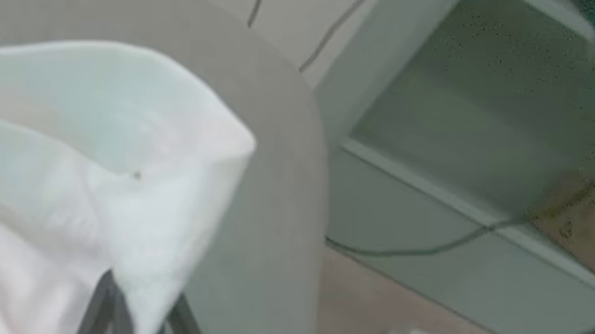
Input: Which is more close to camera, point <261, 12> or point <300, 168>?
Output: point <300, 168>
Input: Which is more close to camera, point <241, 316> or point <264, 238>?
Output: point <241, 316>
Input: Which is more close to camera, point <345, 38> or point <279, 151>?
Output: point <279, 151>
Input: What distance separates point <279, 151> from point <241, 316>? Use inches.
Output: 5.4 inches
